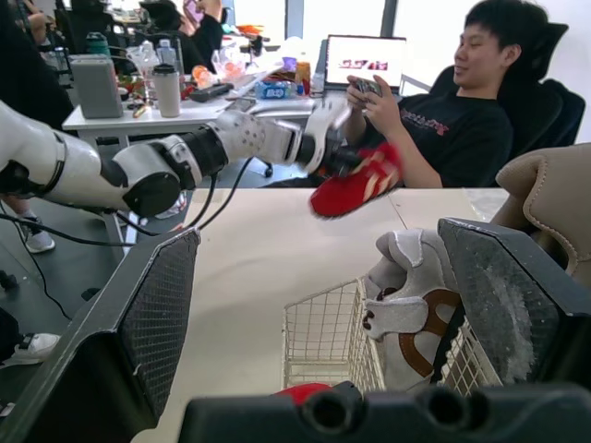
- I'd like to know the distance between the surface at x=576, y=137 and the surface at x=145, y=57.
Options: 42 cm | 23 cm | 136 cm | 76 cm
- 136 cm
- For this image, determine the depth of the surface at x=576, y=137.
Options: 10 cm | 20 cm | 90 cm | 43 cm
- 90 cm
- Along the viewing direction, how far away is the surface at x=177, y=53?
Options: 334 cm | 135 cm | 212 cm
- 135 cm
- From where this photo was taken, how far away is the surface at x=221, y=98?
Options: 140 cm | 201 cm | 289 cm | 97 cm
- 140 cm
- Determine whether the surface at x=161, y=104 is positioned farther from the camera than the surface at x=498, y=358.
Options: No | Yes
- Yes
- What distance separates the surface at x=145, y=57 from the camera?
Options: 31 cm | 129 cm | 63 cm
- 129 cm
- Camera-to-surface at x=350, y=172 range?
Options: 51 cm | 102 cm | 26 cm
- 51 cm
